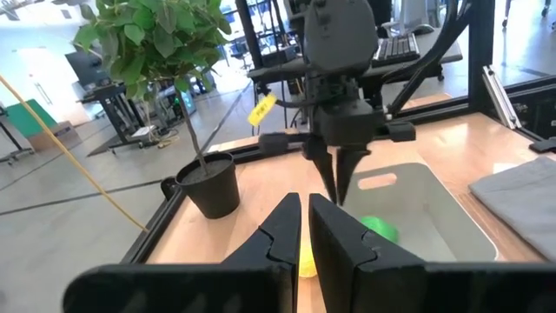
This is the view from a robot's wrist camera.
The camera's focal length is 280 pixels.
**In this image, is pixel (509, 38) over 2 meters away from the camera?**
Yes

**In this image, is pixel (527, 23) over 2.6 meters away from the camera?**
Yes

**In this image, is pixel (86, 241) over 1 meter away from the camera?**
Yes

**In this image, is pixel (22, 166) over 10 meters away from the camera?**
No

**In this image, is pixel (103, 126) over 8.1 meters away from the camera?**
No

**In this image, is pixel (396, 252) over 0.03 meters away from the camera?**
Yes

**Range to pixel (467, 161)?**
0.51 meters

